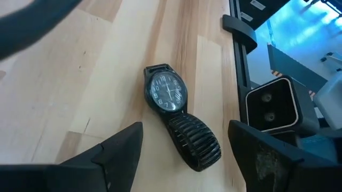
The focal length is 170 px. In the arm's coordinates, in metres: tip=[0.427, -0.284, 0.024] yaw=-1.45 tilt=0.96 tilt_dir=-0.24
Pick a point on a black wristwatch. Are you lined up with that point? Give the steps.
Black wristwatch: at (179, 121)
Where the gripper would land if it went straight down: (179, 133)
Offset right in the image ≈ 0.000 m
Offset up in the image ≈ 0.008 m
Image right, in the arm's axes = (cos(yaw), sin(yaw)) = (cos(-1.45), sin(-1.45)) = (0.121, -0.993)
Image up, in the arm's axes = (-sin(yaw), cos(yaw)) = (0.993, 0.121)
Move = offset right × image right + offset up × image up = 0.000 × (0.121, -0.993) + 0.008 × (0.993, 0.121) = (0.008, 0.001) m
New position = tip + move = (0.427, -0.284) + (0.008, 0.001) = (0.435, -0.283) m
Distance to move = √(0.008² + 0.001²) = 0.008 m
Lined up (within 0.02 m)? 0.008 < 0.02, so yes
